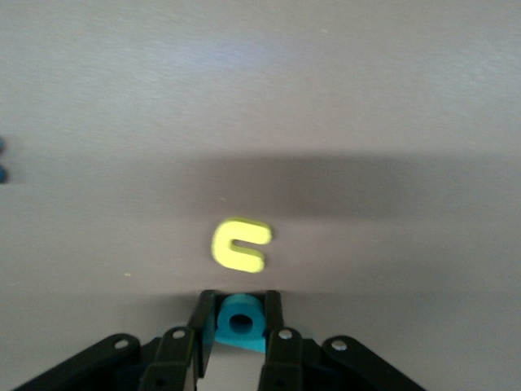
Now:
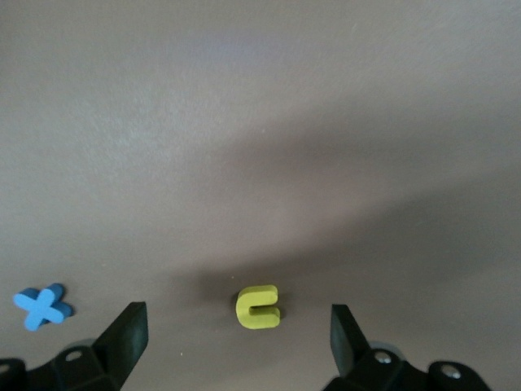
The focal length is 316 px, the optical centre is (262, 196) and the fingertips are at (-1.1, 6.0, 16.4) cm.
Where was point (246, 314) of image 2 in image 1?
[224, 246]
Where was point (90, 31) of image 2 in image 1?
out of view
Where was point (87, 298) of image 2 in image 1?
[29, 166]
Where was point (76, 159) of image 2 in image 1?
out of view
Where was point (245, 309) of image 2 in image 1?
[225, 239]
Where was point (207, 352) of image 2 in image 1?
[161, 280]
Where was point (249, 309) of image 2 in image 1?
[229, 242]
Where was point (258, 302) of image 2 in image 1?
[243, 237]
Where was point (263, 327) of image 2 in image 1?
[240, 268]
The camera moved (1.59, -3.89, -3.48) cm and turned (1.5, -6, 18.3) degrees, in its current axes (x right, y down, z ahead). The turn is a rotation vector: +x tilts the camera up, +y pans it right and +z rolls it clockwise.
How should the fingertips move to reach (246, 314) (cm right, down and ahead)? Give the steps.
Same point in image 1: (224, 246)
Lens distortion: small
Corrected for the turn = (224, 246) rotated by (-1.5, 6, -18.3) degrees = (276, 258)
Parallax in y = 258 - 314 = -56 px
Pixels from centre = 258 - 196 = 62 px
Depth = (focal length * move down - pixels from centre * move ahead) / parallax = (316 * (-3.89) - 62 * (-3.48)) / (-56) = (-1229.24 - (-215.76)) / (-56) = -1013.48 / (-56) = 18.1 cm
Right of the camera = (x - centre x) * depth / focal length = (246 - 262) * 18.1 / 316 = -0.9 cm
Down from the camera = (y - centre y) * depth / focal length = (314 - 196) * 18.1 / 316 = 6.8 cm
From the fingertips = (right, down, depth) - fingertips = (-0.9, 6.8, 18.1) - (-1.1, 6.0, 16.4) = (0.2, 0.8, 1.7) cm
If I closed now, would that point be between the fingertips? no
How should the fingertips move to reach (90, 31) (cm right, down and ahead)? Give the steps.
Same point in image 1: out of view, so can't triangulate
Depth by eye ≈ 16.1 cm
Right of the camera ≈ -8.9 cm
Down from the camera ≈ -8.5 cm
From the fingertips = (right, down, depth) - fingertips = (-8.9, -8.5, 16.1) - (-1.1, 6.0, 16.4) = (-7.8, -14.5, -0.3) cm
If I closed now, would that point be between the fingertips? no
